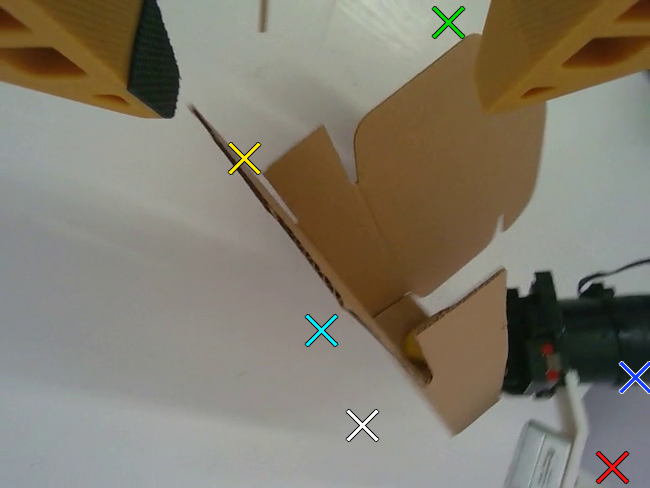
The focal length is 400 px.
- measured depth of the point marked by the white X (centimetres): 44.1
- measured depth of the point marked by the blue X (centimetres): 22.5
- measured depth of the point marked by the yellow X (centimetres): 29.3
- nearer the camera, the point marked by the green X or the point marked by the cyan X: point marked by the green X
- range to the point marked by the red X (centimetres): 60.3
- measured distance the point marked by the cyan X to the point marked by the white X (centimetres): 14.5
